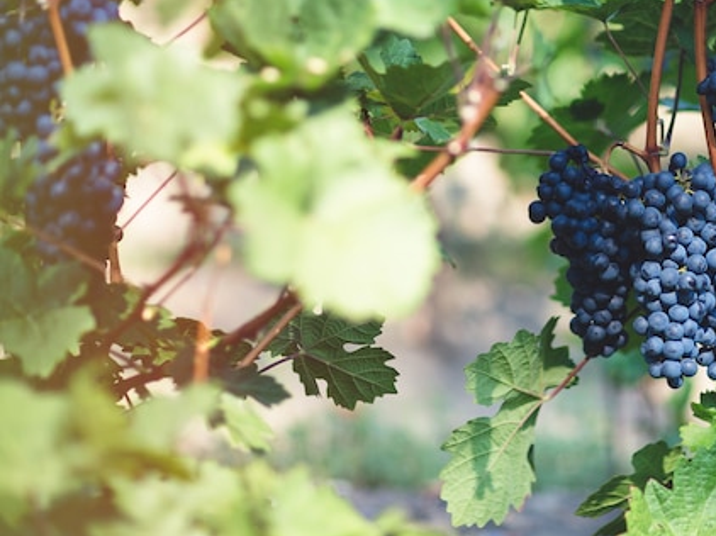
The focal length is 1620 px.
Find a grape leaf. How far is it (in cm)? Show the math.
Location: (336, 219)
Opposite edges: (257, 141), (419, 302)
Size in the image = sqrt((419 - 257)^2 + (302 - 141)^2) = 228 px
Physical size: about 10.7 cm
Depth = focal length * physical size / size in the image = 1620 * 10.7 / 228 = 76.0 cm
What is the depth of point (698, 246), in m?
1.02
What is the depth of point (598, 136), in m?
1.34
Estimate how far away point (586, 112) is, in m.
1.31
